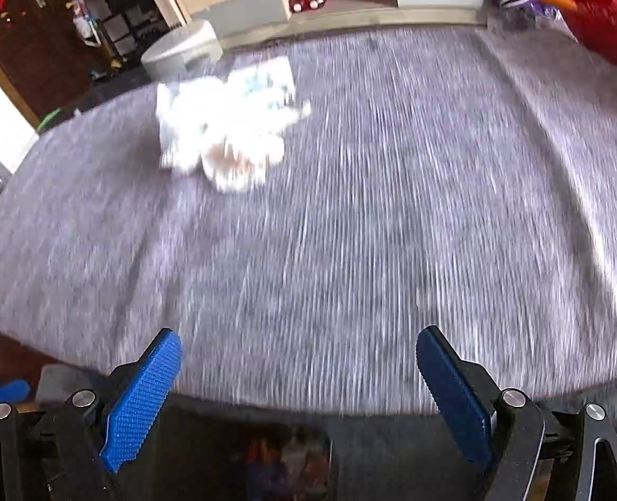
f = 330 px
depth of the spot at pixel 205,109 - 25 centimetres
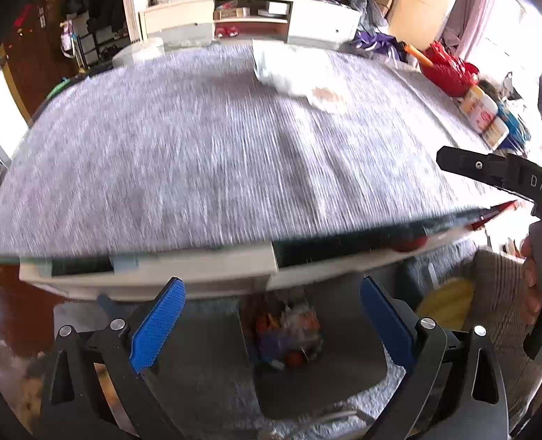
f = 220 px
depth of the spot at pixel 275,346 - 42 centimetres
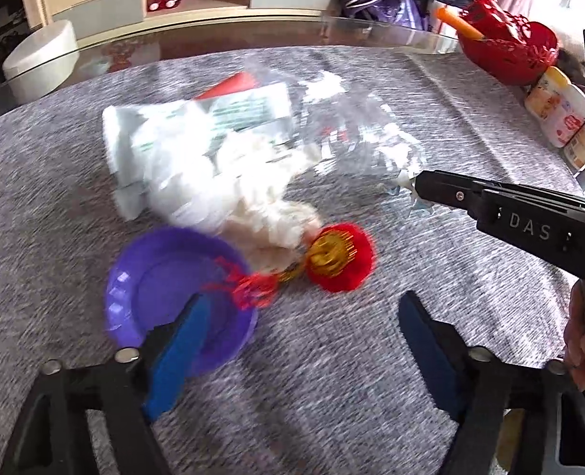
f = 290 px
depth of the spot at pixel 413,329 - 9 centimetres
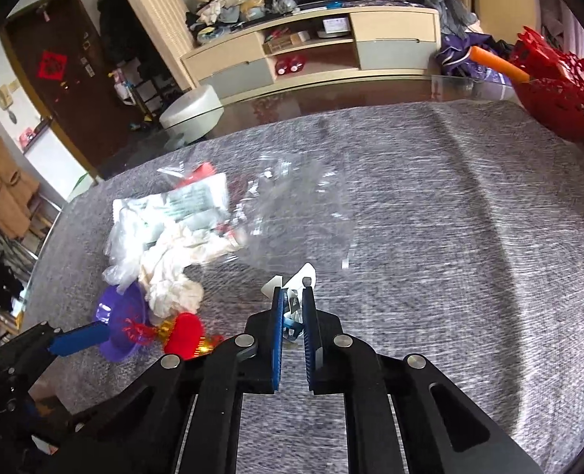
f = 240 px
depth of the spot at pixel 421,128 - 20 centimetres
